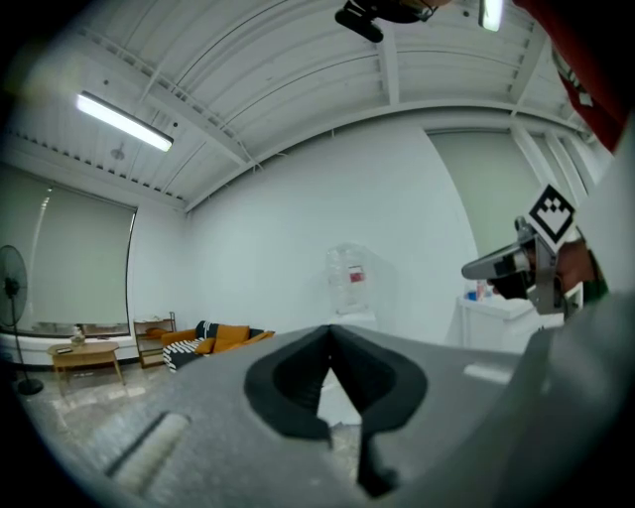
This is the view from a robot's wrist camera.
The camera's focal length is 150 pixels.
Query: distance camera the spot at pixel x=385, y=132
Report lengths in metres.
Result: 1.607
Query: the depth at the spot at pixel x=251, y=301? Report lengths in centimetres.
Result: 167.8
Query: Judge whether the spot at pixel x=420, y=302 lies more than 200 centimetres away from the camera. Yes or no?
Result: no
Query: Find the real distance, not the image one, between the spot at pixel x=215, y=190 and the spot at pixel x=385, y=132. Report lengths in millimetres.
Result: 3255
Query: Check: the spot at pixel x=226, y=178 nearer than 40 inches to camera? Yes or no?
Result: no
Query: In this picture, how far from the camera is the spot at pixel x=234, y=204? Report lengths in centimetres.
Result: 223.3
